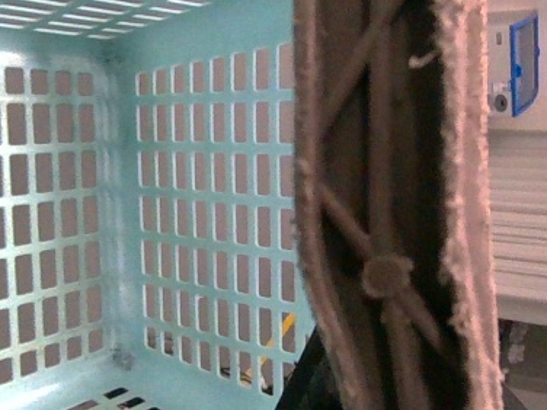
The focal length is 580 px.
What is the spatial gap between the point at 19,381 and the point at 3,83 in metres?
0.172

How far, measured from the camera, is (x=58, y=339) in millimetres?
372

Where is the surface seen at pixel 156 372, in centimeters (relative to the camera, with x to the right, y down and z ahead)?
(-7.3, 10.6, 37.8)

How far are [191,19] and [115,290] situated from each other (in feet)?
0.624

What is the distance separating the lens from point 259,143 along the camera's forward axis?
0.996 feet

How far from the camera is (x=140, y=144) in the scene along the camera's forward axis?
0.360 metres

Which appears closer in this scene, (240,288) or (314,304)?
(314,304)

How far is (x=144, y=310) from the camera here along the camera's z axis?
392 mm

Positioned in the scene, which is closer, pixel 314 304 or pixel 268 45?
pixel 314 304

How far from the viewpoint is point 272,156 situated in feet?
0.975

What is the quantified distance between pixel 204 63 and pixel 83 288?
169 mm

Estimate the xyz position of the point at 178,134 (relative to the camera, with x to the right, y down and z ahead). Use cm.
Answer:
(-5.4, -4.1, 33.9)

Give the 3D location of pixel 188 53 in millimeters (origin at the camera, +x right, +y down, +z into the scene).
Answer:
(-45, -81, 311)

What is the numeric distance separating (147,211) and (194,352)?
0.296 ft

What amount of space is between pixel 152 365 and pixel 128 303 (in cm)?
4.5

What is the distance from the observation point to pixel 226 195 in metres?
0.321

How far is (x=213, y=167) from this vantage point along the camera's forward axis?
32.2 centimetres

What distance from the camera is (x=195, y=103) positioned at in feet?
1.065

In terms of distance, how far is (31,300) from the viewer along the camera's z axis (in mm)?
355

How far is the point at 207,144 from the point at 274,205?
0.178 feet
